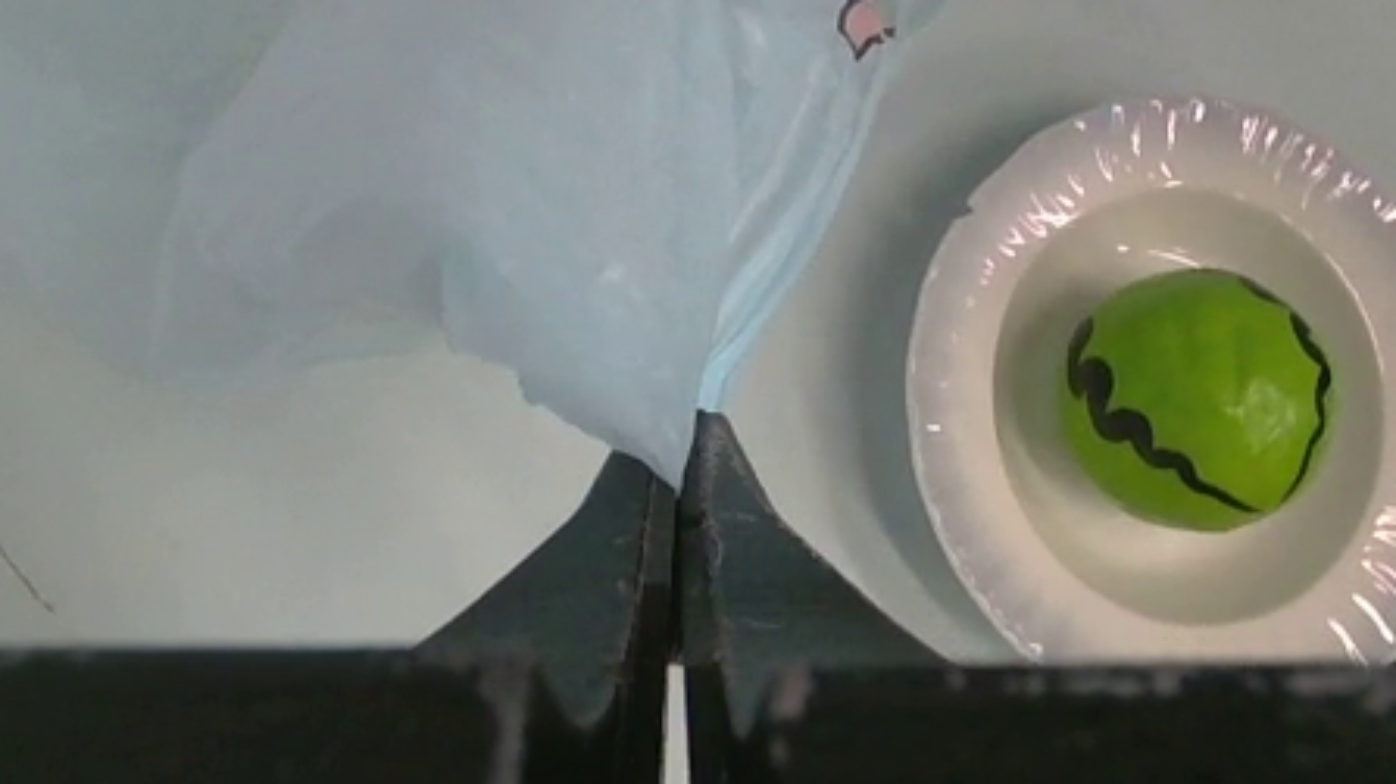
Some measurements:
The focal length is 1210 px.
**Question:** If only the right half of the picture were kept, would the green fruit seen at (1197, 388) be cropped out?
**Answer:** no

**Question:** Would a gripper nudging the plate seen at (1135, 192) straight to the image's closest side edge push it left or right?
**Answer:** right

